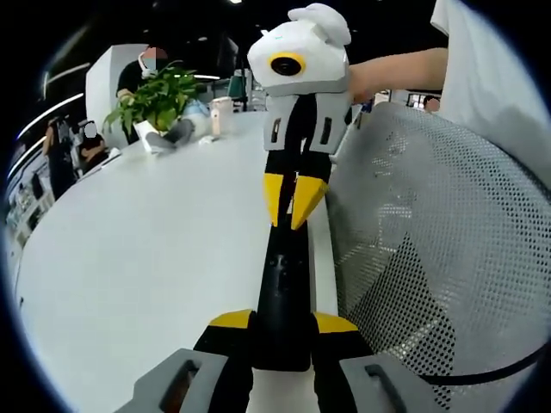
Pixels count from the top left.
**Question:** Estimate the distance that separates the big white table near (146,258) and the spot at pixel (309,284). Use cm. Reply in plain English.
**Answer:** They're about 17.7 centimetres apart.

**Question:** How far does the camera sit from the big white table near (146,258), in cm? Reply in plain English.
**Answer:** It's about 15.8 centimetres away.

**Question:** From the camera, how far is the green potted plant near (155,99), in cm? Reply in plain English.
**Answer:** The green potted plant near (155,99) sits about 35.8 centimetres away.

